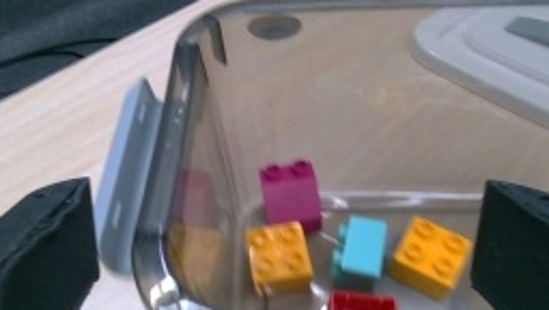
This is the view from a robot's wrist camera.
**Who's closer to the camera, the surface at (x=169, y=291) or the magenta brick at (x=289, y=190)? Use a full sentence.**
Comparing how far the surface at (x=169, y=291) and the magenta brick at (x=289, y=190) are from the camera, the nearer is the surface at (x=169, y=291).

**Is the surface at (x=106, y=16) at a shallower depth than the teal brick at (x=362, y=248)?**
No.

**What's the spatial distance between the red brick at (x=364, y=308) and the teal brick at (x=362, y=248)? A rough figure will do. Reply in plain English.**
Straight-line distance, the red brick at (x=364, y=308) to the teal brick at (x=362, y=248): 3 cm.

